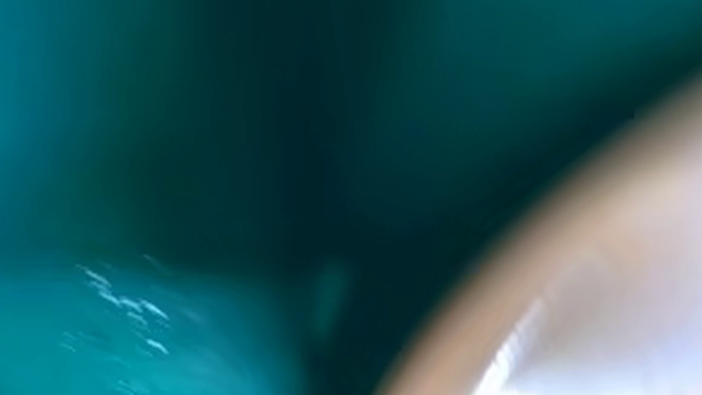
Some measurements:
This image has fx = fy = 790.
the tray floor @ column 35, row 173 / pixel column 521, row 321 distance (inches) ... 2.4
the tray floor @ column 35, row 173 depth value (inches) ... 3.5
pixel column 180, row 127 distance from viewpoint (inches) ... 3.4
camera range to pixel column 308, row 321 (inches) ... 3.8
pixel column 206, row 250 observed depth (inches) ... 3.7
